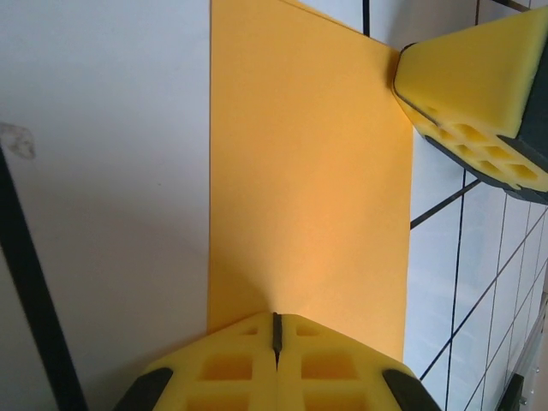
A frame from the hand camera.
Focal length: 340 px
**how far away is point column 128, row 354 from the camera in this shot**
Approximately 6.8 cm.

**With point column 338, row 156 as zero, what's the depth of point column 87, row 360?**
-4.4 cm.

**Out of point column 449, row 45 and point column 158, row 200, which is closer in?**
Should be point column 158, row 200.

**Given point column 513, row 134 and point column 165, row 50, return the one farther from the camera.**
Point column 513, row 134 lies farther out.

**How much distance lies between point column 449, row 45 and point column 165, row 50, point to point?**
8.6 cm or so.

